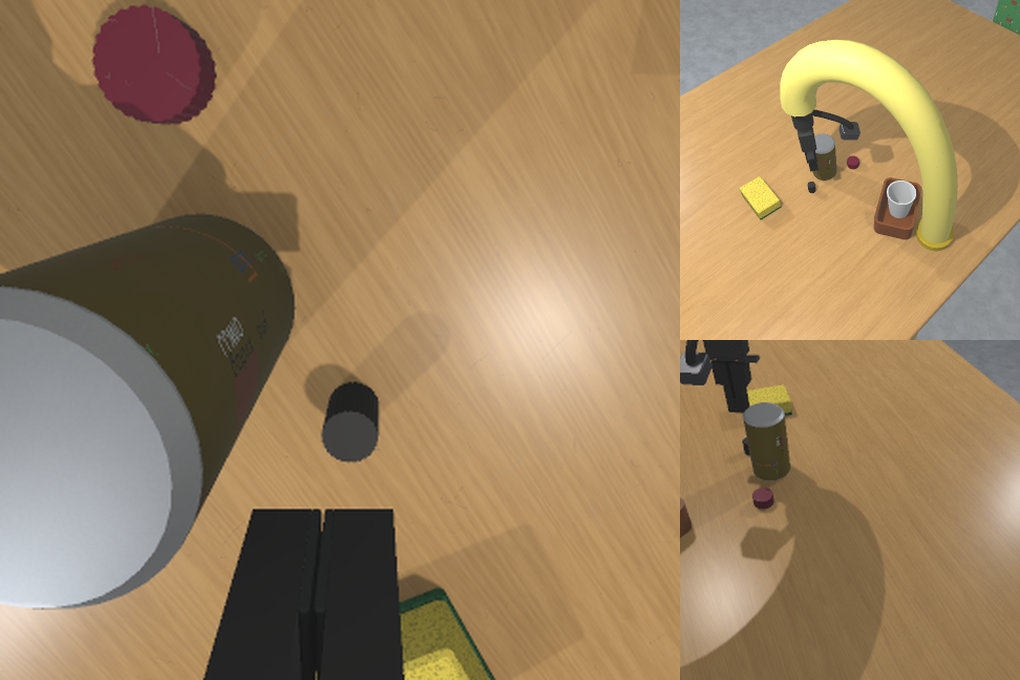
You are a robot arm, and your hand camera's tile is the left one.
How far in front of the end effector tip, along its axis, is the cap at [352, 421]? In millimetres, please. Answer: About 74 millimetres.
